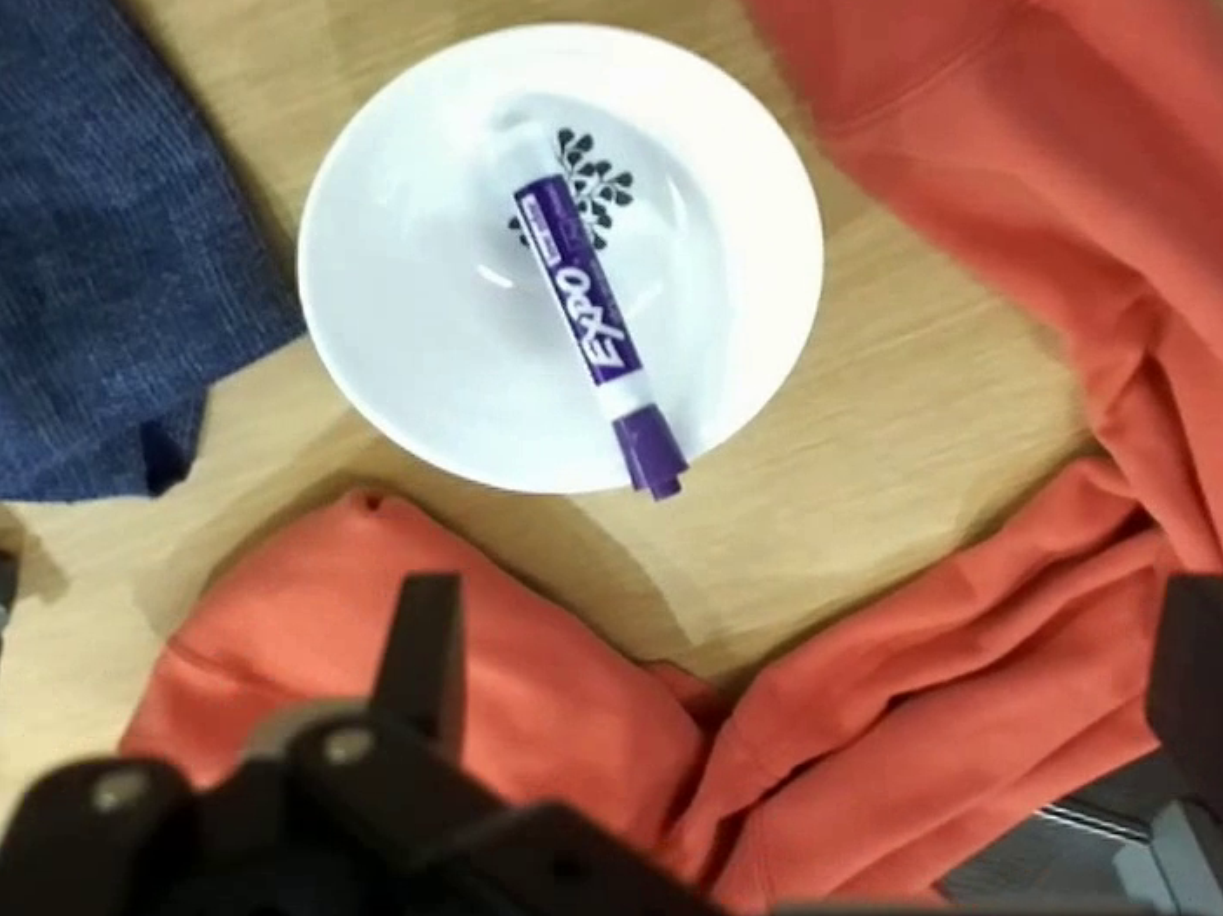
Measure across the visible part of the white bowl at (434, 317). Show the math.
True size ≈ 14.8 cm
Edge pixels: (298, 258), (821, 258)
Apparent size = 821 − 298 = 523 px
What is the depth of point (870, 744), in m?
0.543
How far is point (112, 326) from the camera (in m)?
0.417
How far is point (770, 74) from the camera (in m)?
0.389
